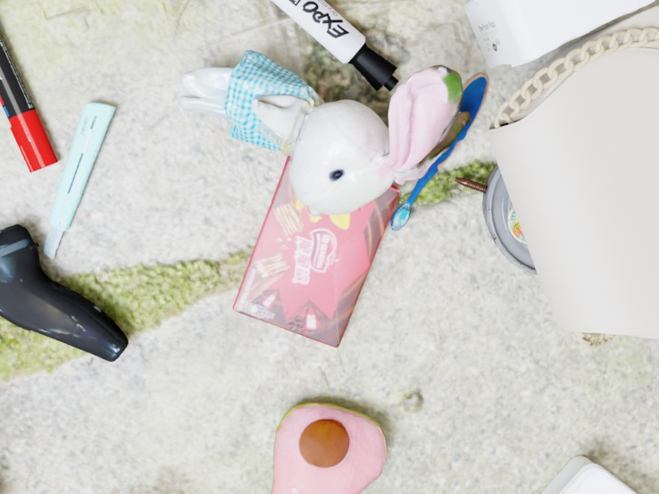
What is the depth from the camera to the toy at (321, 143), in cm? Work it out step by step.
Edges: (181, 100), (455, 119)
Physical size parallel to the image plane ≈ 18.8 cm
Size in the image = √((455 - 181)² + (119 - 100)²) = 275 px
Focal length ≈ 820 px
Distance = focal length · physical size / size in the image = 820 · 18.8 / 275 = 56.1 cm
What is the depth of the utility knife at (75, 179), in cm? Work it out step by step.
Edges: (103, 102), (44, 253)
Physical size parallel to the image plane ≈ 12.3 cm
Size in the image = √((103 - 44)² + (253 - 102)²) = 162 px
Distance = focal length · physical size / size in the image = 820 · 12.3 / 162 = 62.3 cm
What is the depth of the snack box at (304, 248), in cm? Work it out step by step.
Edges: (393, 187), (334, 347)
Physical size parallel to the image plane ≈ 13.1 cm
Size in the image = √((393 - 334)² + (347 - 187)²) = 171 px
Distance = focal length · physical size / size in the image = 820 · 13.1 / 171 = 62.8 cm
